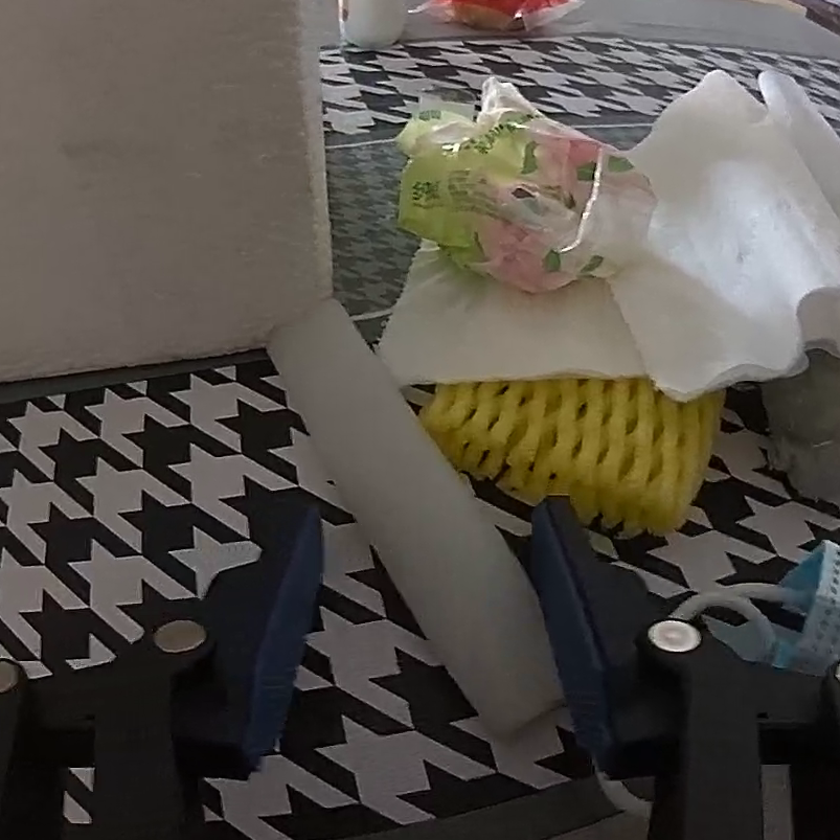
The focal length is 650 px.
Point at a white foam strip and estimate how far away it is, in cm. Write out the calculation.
Position in the image: (421, 520)
Endpoints: (373, 548), (470, 487)
Span in the image = √((470 − 373)² + (548 − 487)²) = 115 px
Physical span ≈ 2.1 cm
Distance from the camera = focal length × physical span ÷ span in the image = 650 × 2.1 ÷ 115 = 11.9 cm
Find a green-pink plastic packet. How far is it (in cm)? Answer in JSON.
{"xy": [515, 206], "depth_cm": 14.2}
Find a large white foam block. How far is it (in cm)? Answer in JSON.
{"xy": [23, 60], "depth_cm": 9.4}
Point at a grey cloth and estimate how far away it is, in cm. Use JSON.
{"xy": [839, 426], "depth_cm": 11.3}
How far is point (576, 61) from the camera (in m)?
0.31
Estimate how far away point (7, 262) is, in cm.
12.1
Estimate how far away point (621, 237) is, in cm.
13.4
